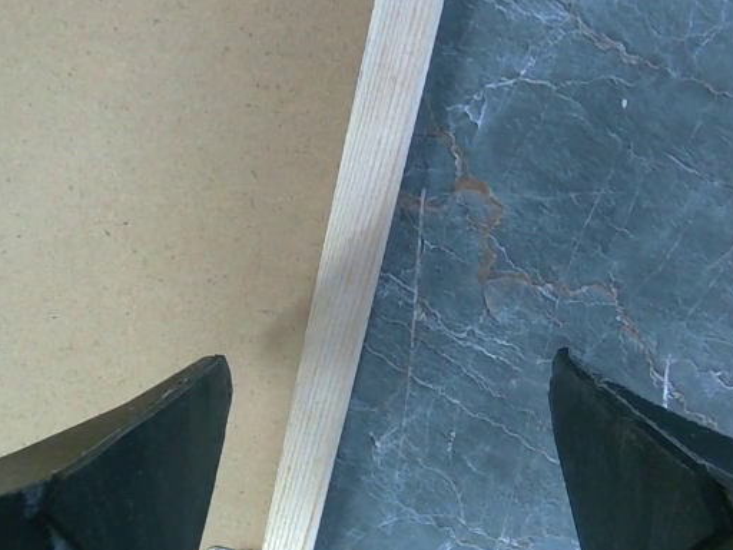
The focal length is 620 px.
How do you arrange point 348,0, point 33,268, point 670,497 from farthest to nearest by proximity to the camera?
point 33,268 > point 348,0 > point 670,497

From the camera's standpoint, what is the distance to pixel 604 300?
6.92 inches

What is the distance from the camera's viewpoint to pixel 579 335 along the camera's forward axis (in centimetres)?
17.9

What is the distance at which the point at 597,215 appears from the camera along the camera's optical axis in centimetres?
16.9

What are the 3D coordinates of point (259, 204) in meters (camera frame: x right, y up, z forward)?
(-0.027, 0.018, 0.163)

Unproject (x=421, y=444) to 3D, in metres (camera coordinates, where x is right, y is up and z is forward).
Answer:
(0.017, -0.053, 0.191)

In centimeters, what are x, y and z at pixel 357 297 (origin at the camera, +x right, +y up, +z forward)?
(-0.2, -0.6, 16.3)

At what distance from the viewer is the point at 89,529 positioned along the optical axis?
0.267 ft

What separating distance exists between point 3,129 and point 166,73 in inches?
1.74

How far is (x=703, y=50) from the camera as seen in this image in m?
0.156

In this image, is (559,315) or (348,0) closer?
(348,0)

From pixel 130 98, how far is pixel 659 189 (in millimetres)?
140

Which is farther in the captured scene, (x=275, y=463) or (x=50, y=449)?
(x=275, y=463)

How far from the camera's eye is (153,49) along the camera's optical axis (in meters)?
0.153

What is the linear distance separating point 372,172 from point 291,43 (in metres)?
0.037

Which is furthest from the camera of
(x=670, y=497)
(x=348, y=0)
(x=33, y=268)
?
(x=33, y=268)

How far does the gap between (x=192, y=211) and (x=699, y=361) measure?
5.98 inches

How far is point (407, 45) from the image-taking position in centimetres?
14.3

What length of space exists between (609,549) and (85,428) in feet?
0.295

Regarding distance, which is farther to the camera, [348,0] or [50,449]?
[348,0]

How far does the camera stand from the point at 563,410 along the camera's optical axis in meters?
0.134

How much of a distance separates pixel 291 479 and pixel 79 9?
0.135 metres

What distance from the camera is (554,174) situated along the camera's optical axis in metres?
0.167
